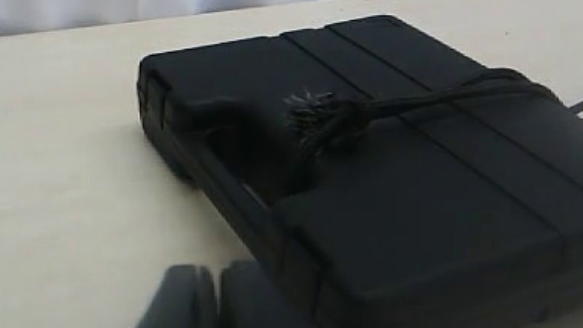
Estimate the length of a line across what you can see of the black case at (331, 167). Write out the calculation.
Real span ≈ 28.9 cm
Edge pixels: (141, 62), (578, 305)
Span in the image = sqrt((578 - 141)^2 + (305 - 62)^2) = 500 px
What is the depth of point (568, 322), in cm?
37.8
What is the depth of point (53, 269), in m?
0.407
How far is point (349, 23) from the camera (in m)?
0.547
